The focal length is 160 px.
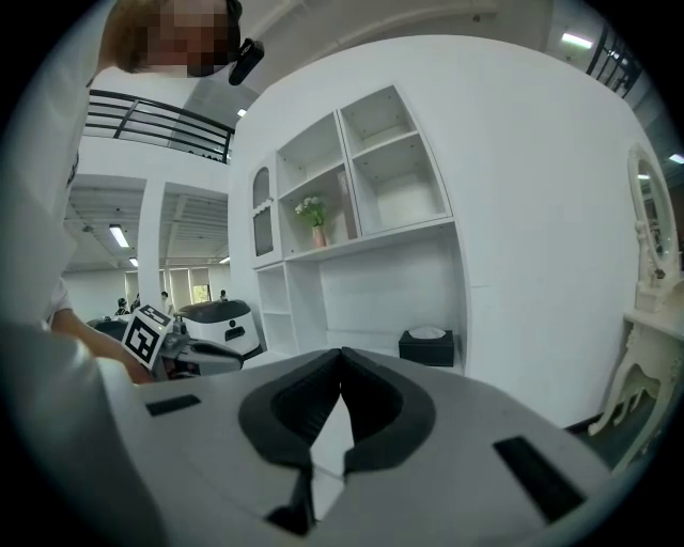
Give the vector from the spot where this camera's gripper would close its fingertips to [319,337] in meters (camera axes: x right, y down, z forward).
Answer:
(-0.117, 0.308, 0.744)

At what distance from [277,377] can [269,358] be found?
0.90 metres

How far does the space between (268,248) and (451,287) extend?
0.86 metres

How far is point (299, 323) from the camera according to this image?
2.467 ft

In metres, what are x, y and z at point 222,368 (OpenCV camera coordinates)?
(-0.184, 0.150, 0.195)

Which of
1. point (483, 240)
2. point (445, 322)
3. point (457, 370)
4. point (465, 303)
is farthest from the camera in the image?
point (445, 322)

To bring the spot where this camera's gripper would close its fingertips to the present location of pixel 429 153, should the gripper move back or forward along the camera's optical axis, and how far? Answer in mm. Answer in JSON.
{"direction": "forward", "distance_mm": 283}

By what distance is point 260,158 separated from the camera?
1228mm

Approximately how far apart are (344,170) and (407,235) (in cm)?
35.6

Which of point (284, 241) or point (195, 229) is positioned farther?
point (195, 229)

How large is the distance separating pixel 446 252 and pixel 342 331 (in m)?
0.65

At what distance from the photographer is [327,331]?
914 millimetres

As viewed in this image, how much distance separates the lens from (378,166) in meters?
0.57

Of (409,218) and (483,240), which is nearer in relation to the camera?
(483,240)

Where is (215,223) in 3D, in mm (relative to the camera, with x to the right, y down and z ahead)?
(-2306, -877, 2452)

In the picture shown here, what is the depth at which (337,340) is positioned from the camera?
88.3 centimetres

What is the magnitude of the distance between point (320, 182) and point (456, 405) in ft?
2.50

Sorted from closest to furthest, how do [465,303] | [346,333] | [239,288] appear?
[465,303]
[346,333]
[239,288]

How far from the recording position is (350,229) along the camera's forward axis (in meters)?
0.56

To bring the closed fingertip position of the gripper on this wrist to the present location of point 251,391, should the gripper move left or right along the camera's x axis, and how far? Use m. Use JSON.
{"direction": "left", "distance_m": 0.029}

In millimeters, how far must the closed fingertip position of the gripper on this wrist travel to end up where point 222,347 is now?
274

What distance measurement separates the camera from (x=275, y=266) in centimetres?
76.6

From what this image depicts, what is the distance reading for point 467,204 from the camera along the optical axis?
0.52 m

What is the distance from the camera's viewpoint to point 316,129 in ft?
2.11

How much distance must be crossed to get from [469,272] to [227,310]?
143.1 centimetres

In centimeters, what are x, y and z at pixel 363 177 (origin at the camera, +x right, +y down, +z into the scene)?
(9.0, -37.8, 59.4)

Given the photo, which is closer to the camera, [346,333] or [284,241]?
[284,241]
